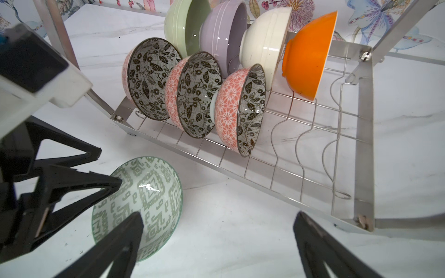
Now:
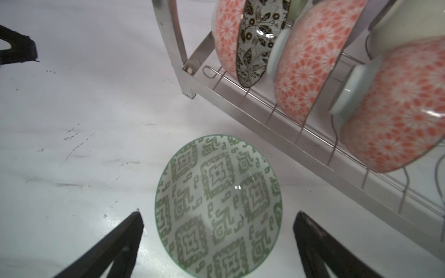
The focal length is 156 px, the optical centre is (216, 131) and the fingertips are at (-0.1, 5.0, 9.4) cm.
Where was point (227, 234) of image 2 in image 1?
[157, 232]
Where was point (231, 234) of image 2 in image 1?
[160, 231]
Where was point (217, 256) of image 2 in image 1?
[144, 248]
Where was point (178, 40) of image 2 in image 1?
[99, 103]
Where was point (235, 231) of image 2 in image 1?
[163, 228]
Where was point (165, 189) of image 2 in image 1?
[102, 206]
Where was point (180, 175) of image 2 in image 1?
[118, 194]
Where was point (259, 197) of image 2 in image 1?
[178, 198]
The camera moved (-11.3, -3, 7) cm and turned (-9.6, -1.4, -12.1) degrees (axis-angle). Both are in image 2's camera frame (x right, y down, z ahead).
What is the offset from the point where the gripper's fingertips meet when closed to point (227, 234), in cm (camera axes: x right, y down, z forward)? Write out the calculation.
Same point in image 1: (157, 232)
Lens distortion: small
Without the rotation = (157, 232) rotated by (9.6, 1.4, 12.1) degrees = (150, 185)
Parallax in x = 150 - 227 = -77 px
Pixels from centre = 150 - 216 = -66 px
Depth = (focal length · move right - pixels from centre · move ahead) / parallax = (156 · (-11.3) - (-66) · 7) / (-77) = (-1762.8 - (-462)) / (-77) = -1300.8 / (-77) = 16.9 cm
Right of the camera ≈ 1.1 cm
Down from the camera ≈ 10.5 cm
Offset = (right, down, depth) - fingertips = (1.1, 10.5, 16.9) - (-0.1, 5.0, 9.4) = (1.2, 5.5, 7.5) cm
Between the fingers? no
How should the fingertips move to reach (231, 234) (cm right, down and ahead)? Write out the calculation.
Same point in image 1: (160, 231)
Lens distortion: small
Without the rotation = (160, 231) rotated by (9.6, 1.4, 12.1) degrees = (153, 185)
Parallax in x = 153 - 231 = -78 px
Pixels from centre = 153 - 216 = -63 px
Depth = (focal length · move right - pixels from centre · move ahead) / parallax = (156 · (-11.3) - (-63) · 7) / (-78) = (-1762.8 - (-441)) / (-78) = -1321.8 / (-78) = 16.9 cm
Right of the camera ≈ 1.6 cm
Down from the camera ≈ 10.5 cm
Offset = (right, down, depth) - fingertips = (1.6, 10.5, 16.9) - (-0.1, 5.0, 9.4) = (1.7, 5.5, 7.5) cm
Between the fingers? no
